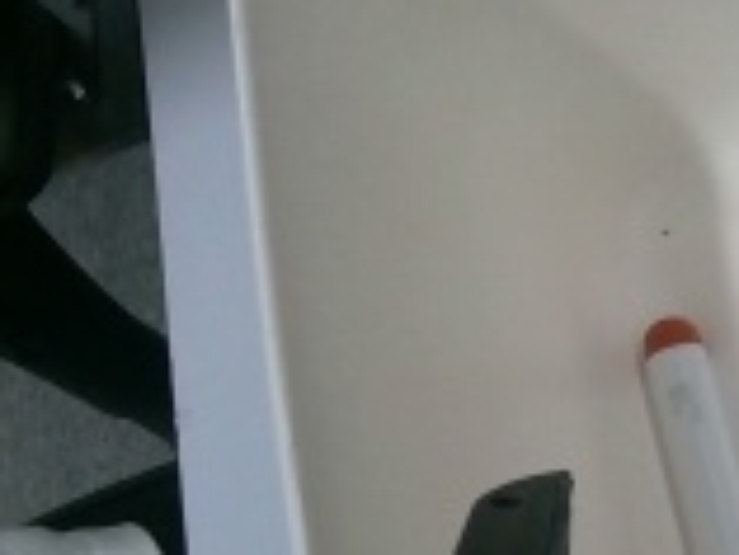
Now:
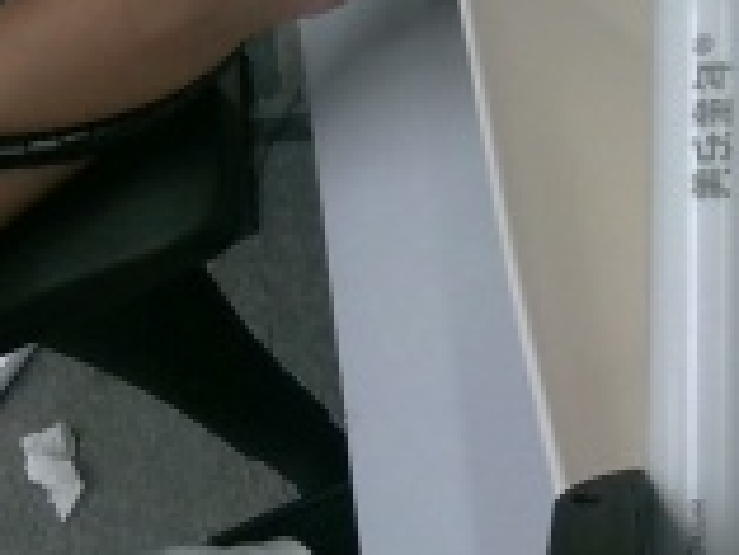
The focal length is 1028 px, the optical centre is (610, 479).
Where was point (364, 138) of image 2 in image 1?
[206, 73]
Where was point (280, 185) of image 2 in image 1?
hidden
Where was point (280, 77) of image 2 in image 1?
out of view
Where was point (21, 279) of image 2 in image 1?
out of view
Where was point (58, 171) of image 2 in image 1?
out of view
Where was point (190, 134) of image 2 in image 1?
out of view
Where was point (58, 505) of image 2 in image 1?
out of view
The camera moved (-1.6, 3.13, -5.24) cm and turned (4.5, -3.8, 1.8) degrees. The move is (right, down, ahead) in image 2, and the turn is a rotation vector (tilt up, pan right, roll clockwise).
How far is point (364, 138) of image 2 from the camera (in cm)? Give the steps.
In image 1: (206, 73)
Lens distortion: small
Corrected for the turn = (206, 73) rotated by (-4.5, 3.8, -1.8) degrees = (282, 183)
Parallax in x = 282 - 364 = -82 px
Pixels from centre = 282 - 610 = -328 px
Depth = (focal length · move right - pixels from centre · move ahead) / parallax = (1028 · (-1.6) - (-328) · (-5.24)) / (-82) = (-1644.8 - 1718.72) / (-82) = -3363.52 / (-82) = 41.0 cm
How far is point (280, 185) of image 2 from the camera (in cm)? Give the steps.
In image 1: hidden, so can't triangulate
Estimated depth ≈ 137.4 cm
